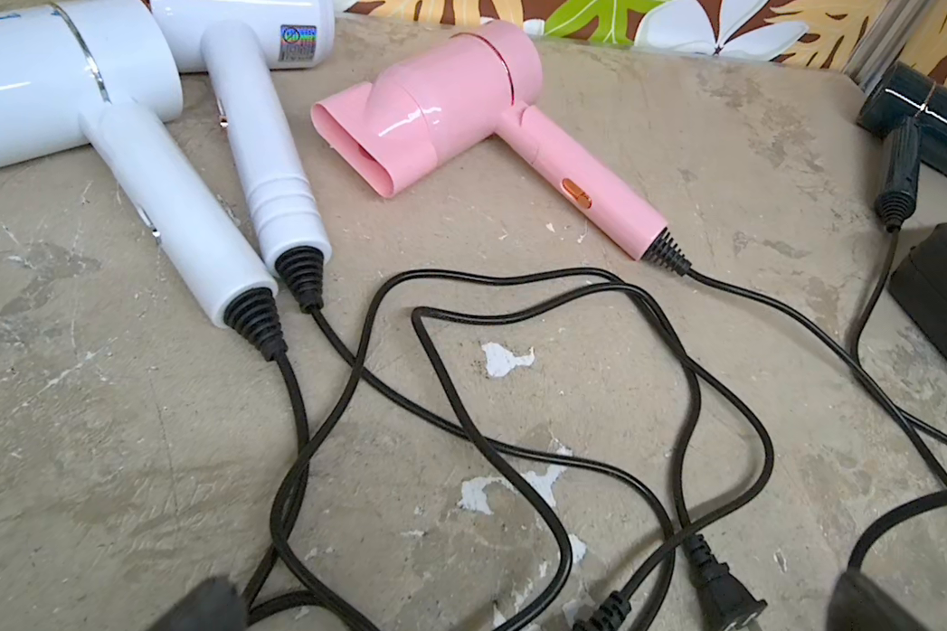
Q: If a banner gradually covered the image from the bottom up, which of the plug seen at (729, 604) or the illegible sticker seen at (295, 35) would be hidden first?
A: the plug
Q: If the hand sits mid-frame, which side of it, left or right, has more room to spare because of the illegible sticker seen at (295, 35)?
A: right
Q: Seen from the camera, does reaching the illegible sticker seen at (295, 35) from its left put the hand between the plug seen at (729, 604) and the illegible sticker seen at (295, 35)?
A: no
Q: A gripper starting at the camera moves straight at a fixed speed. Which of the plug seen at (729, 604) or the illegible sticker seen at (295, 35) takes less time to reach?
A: the plug
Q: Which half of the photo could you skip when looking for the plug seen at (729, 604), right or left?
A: left
